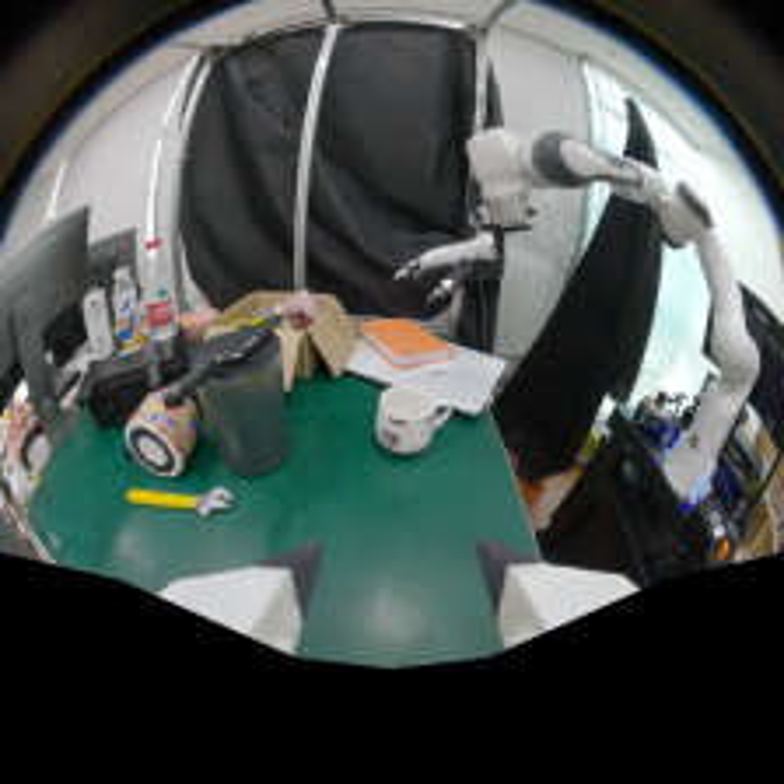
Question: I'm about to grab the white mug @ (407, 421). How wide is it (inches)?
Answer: 4.1 inches

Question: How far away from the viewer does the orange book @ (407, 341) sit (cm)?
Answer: 75.4 centimetres

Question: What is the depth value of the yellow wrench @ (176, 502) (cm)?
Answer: 33.7 centimetres

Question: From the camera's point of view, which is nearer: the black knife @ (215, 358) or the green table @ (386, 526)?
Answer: The black knife

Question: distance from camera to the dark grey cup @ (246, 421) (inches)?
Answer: 14.1 inches

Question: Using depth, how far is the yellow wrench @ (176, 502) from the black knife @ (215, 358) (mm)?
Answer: 224 millimetres

